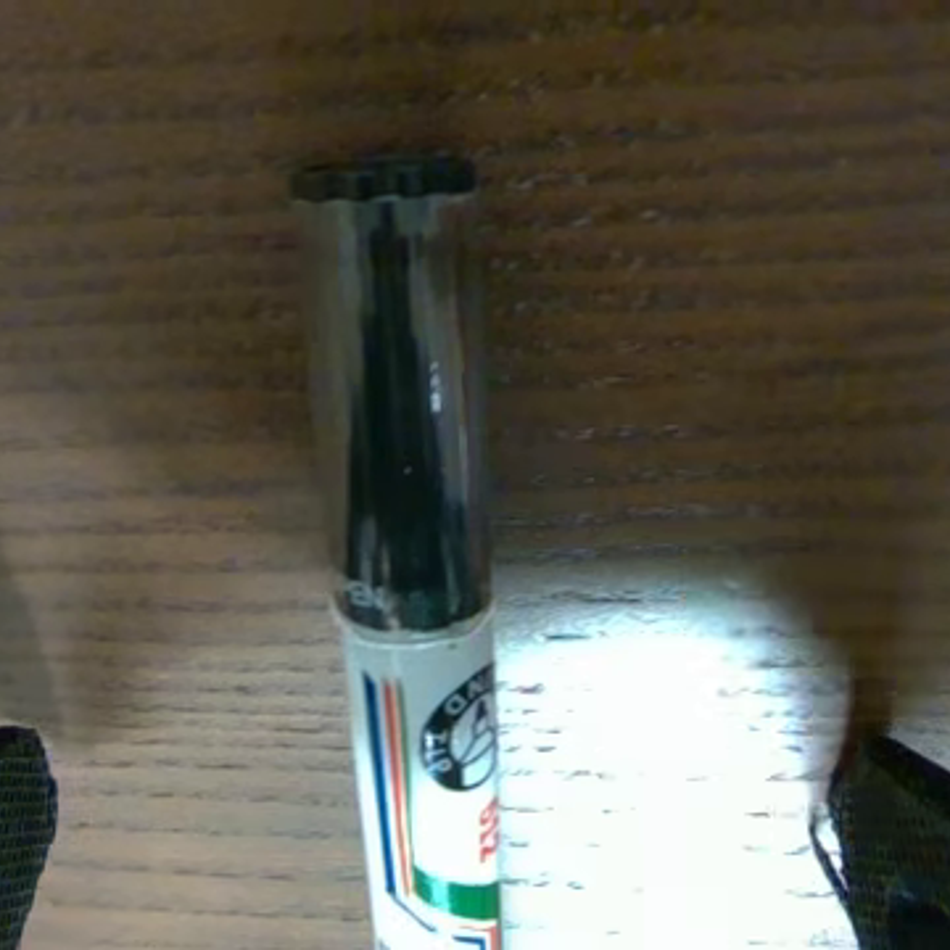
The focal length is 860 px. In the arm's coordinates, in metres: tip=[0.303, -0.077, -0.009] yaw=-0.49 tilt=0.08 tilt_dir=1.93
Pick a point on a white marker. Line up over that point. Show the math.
White marker: pixel (383, 209)
Where the gripper would land: (429, 779)
Error right in the picture ≈ -0.003 m
Error up in the picture ≈ 0.062 m
Picture right, in the arm's axes = (cos(yaw), sin(yaw)) = (cos(-0.49), sin(-0.49)) = (0.882, -0.471)
Picture up, in the arm's axes = (-sin(yaw), cos(yaw)) = (0.471, 0.882)
Move = error right * picture right + error up * picture up = -0.003 * (0.882, -0.471) + 0.062 * (0.471, 0.882) = (0.027, 0.056) m
Target = tip + move = (0.303, -0.077) + (0.027, 0.056) = (0.330, -0.021) m
Distance to move = sqrt(0.027^2 + 0.056^2) = 0.062 m
Lined up already (within 0.02 m)? 0.062 >= 0.02, so no
